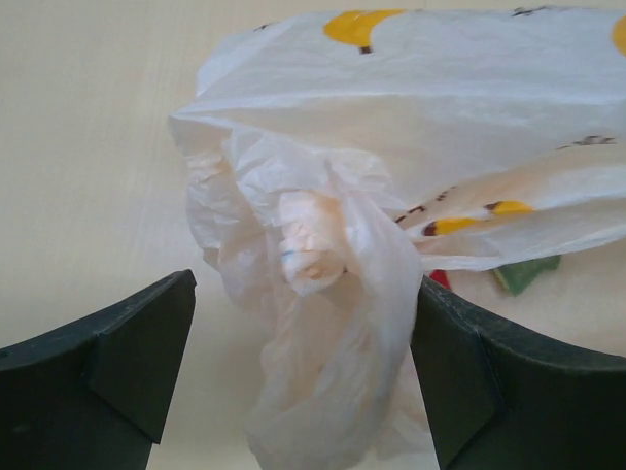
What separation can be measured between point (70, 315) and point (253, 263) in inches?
7.08

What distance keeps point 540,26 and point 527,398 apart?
0.134 meters

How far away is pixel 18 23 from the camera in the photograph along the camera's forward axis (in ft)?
0.996

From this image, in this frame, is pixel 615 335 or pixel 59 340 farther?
pixel 615 335

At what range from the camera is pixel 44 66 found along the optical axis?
0.971 feet

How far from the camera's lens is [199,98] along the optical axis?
15.3 centimetres

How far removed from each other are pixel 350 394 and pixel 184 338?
0.208 feet

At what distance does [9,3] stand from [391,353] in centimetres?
38.4

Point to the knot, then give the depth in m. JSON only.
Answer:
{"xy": [312, 246], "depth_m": 0.118}

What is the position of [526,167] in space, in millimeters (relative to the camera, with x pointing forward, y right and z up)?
(129, 69, 22)

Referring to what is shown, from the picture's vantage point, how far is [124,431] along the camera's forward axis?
0.318 ft

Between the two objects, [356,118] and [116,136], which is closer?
[356,118]

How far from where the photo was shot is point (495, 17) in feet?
0.480

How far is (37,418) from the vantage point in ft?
0.220

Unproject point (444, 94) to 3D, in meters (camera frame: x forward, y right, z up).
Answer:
(0.126, 0.041, 0.044)

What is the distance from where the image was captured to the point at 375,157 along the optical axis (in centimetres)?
13.7

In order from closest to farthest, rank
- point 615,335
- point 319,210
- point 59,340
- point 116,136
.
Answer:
point 59,340
point 319,210
point 615,335
point 116,136

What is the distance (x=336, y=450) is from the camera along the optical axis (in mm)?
120
